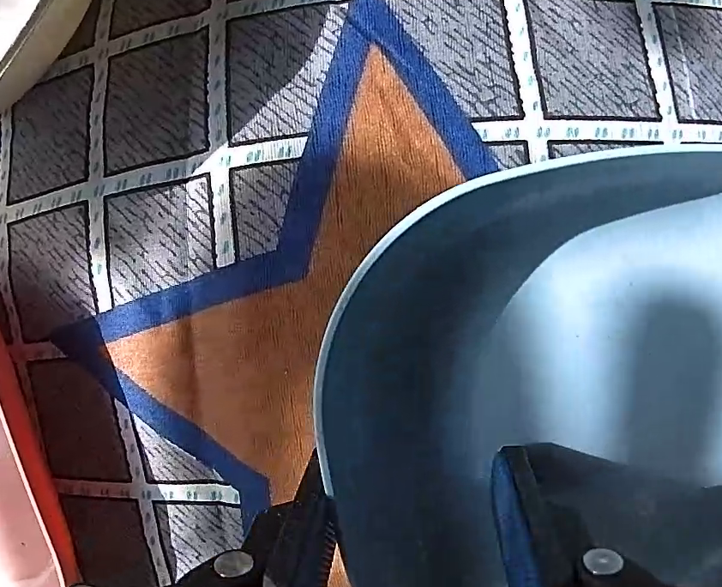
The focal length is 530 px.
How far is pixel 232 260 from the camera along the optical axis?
144 millimetres

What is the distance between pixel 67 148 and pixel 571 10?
0.161 meters

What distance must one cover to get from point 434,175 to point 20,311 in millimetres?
142

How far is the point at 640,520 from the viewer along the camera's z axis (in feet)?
0.428

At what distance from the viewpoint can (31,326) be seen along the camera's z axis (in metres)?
0.153

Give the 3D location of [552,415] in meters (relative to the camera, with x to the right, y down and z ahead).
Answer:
(0.052, 0.033, 0.134)

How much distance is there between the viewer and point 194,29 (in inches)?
5.62

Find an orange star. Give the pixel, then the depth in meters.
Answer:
[301, 260], 0.142 meters

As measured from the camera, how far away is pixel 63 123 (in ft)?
0.490

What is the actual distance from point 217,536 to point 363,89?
0.138 meters

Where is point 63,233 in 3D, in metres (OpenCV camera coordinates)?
(-0.096, -0.020, 0.150)

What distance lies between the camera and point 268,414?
0.472ft

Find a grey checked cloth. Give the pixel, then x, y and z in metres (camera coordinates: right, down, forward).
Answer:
(557,3), at (0.055, -0.087, 0.130)

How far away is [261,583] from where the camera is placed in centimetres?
7.6

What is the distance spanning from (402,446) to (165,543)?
8.9 cm

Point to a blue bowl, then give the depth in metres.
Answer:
[601,345], 0.130 metres

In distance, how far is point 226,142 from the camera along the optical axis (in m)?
0.143
